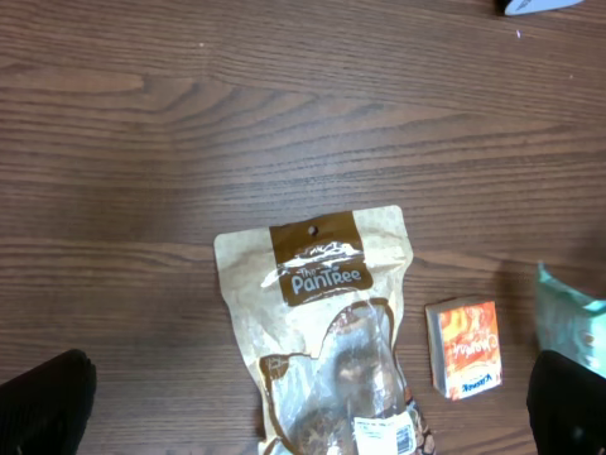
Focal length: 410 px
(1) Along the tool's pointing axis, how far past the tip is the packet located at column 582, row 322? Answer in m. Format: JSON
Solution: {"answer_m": 0.162}
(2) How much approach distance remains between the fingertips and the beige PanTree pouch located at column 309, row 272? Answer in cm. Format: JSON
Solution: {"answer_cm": 19.1}
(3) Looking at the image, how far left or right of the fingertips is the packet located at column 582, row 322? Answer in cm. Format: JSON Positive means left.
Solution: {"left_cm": -20.0}
